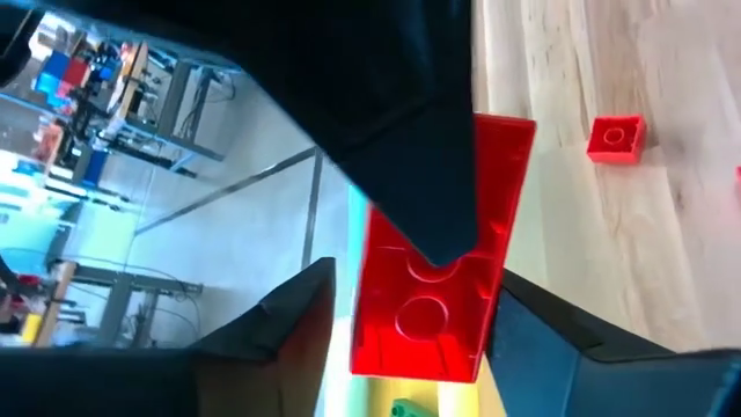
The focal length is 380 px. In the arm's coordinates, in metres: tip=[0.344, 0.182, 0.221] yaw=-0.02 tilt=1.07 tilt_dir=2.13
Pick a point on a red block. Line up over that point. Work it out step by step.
Red block: pixel (618, 132)
Going straight down, the gripper lands at: (626, 350)
Gap right in the picture ≈ 0.042 m, ignoring height (the point only appears left of the landing spot because of the viewpoint)
Gap up in the picture ≈ 0.150 m
Picture right, in the arm's axes = (cos(yaw), sin(yaw)) = (cos(-0.02), sin(-0.02)) = (1.000, -0.020)
Picture up, in the arm's axes = (-sin(yaw), cos(yaw)) = (0.020, 1.000)
Move = gap right · picture right + gap up · picture up = 0.042 · (1.000, -0.020) + 0.150 · (0.020, 1.000) = (0.045, 0.149) m
Goal = tip + move = (0.344, 0.182) + (0.045, 0.149) = (0.389, 0.331) m
Length of the move = √(0.045² + 0.149²) = 0.156 m
Lined up before moving (within 0.02 m)? 0.156 ≥ 0.02, so no
